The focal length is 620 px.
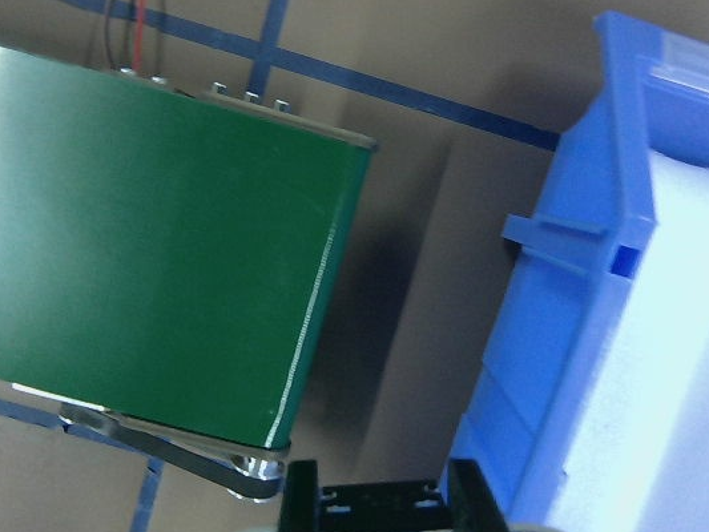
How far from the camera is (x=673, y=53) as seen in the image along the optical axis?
0.285 meters

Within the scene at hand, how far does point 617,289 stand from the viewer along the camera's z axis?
218 millimetres

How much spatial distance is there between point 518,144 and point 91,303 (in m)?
0.237

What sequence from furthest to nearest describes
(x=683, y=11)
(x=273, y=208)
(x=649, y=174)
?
(x=683, y=11) → (x=273, y=208) → (x=649, y=174)

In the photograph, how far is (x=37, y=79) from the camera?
0.267 meters

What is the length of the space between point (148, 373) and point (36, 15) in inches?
8.07

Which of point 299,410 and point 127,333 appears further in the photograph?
point 299,410

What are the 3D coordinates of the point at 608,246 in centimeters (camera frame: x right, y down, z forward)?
(8.9, -0.7, 21.9)

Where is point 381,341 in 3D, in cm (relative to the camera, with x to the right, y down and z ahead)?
(1.6, 4.4, 36.2)

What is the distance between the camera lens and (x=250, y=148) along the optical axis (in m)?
0.273

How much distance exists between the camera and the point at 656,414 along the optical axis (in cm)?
34.1

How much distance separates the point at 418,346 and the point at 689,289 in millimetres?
147

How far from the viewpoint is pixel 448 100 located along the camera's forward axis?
1.122 ft

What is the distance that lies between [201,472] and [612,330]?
0.201 meters

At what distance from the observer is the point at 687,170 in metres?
0.322

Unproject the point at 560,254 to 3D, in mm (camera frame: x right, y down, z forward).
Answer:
(86, -5, 260)

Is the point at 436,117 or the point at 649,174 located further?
the point at 436,117

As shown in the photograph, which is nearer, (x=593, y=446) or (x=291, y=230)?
(x=291, y=230)

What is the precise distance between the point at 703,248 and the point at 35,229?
33.0 cm

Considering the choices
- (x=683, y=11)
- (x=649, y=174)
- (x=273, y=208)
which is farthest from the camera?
(x=683, y=11)

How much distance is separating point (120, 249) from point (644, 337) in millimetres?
271

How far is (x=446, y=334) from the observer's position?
36.2 cm

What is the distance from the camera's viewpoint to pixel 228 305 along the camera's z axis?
0.932ft
